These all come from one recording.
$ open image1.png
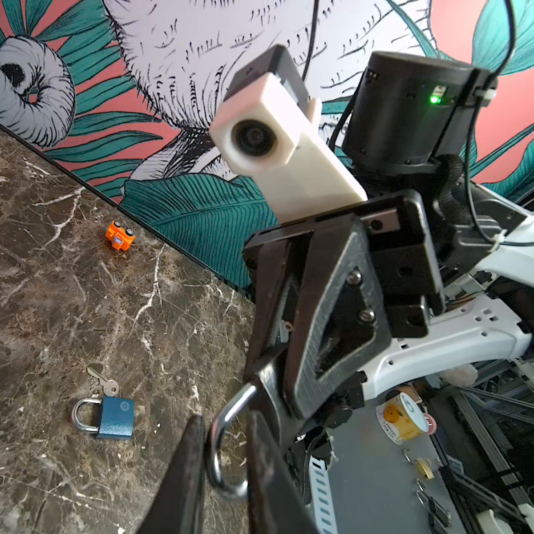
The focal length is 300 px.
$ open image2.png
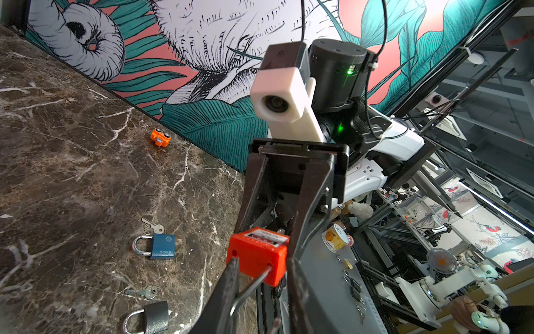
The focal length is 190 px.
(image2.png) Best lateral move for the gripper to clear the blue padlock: right.
